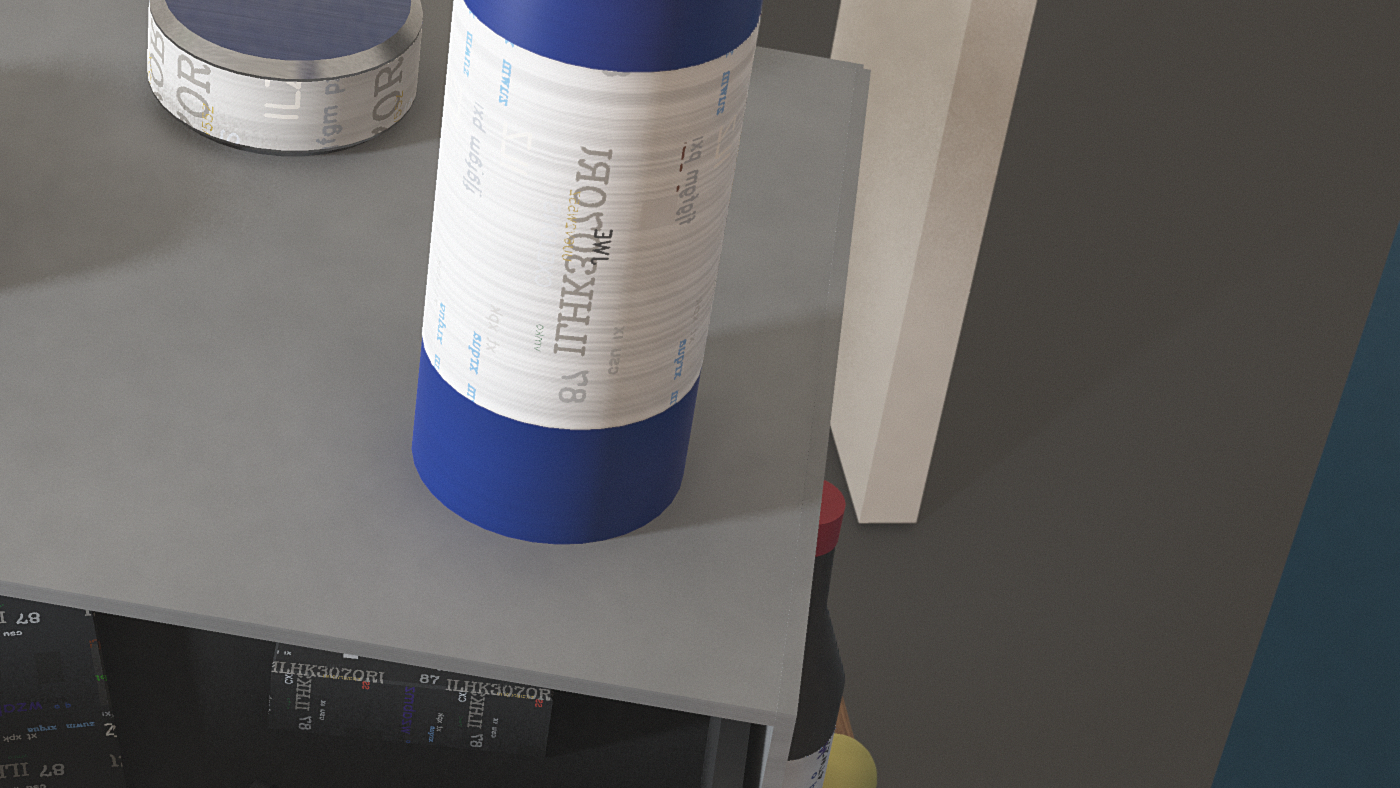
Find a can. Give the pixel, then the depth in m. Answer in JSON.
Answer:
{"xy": [285, 70], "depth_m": 0.922}

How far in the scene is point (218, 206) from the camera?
0.92 m

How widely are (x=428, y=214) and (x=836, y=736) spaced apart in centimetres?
51.6

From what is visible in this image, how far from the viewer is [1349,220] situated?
10.471 ft

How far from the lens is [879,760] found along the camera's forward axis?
8.097 ft

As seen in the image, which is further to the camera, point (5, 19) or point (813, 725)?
point (813, 725)

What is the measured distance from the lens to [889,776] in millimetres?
2455

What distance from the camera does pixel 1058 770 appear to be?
2.49 meters

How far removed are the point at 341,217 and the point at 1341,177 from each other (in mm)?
2470

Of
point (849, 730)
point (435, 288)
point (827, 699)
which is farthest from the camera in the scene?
point (849, 730)

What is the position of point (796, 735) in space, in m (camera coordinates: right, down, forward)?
(0.039, 0.139, 1.244)

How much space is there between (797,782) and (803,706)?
43 millimetres

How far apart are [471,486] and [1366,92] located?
8.972ft

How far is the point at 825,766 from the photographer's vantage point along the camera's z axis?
127.9cm

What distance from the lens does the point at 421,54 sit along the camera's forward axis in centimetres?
100.0

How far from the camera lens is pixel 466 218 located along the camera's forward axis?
0.77 meters

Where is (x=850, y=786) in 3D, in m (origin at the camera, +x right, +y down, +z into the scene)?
(0.067, 0.176, 1.365)

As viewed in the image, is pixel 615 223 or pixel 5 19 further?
pixel 5 19
